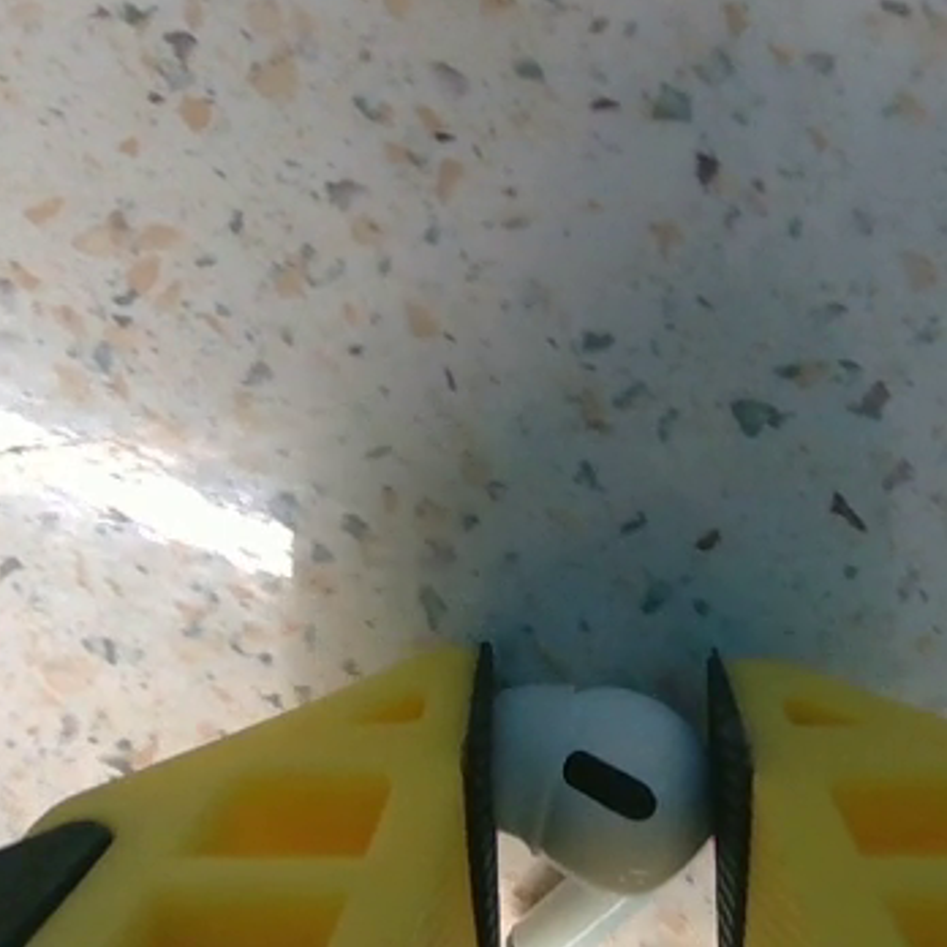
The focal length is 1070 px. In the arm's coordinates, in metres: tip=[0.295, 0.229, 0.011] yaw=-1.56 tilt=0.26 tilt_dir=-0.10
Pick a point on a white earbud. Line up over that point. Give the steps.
White earbud: pixel (594, 782)
Spot straight below the gripper: (607, 711)
Gap right in the image ≈ -0.001 m
Gap up in the image ≈ 0.001 m
Image right, in the arm's axes = (cos(yaw), sin(yaw)) = (cos(-1.56), sin(-1.56)) = (0.011, -1.000)
Image up, in the arm's axes = (-sin(yaw), cos(yaw)) = (1.000, 0.011)
Move = gap right · image right + gap up · image up = -0.001 · (0.011, -1.000) + 0.001 · (1.000, 0.011) = (0.001, 0.001) m
Target = tip + move = (0.295, 0.229) + (0.001, 0.001) = (0.296, 0.230) m
Length of the move = √(0.001² + 0.001²) = 0.001 m
Lined up to begin with (within 0.02 m)? 0.001 < 0.02, so yes
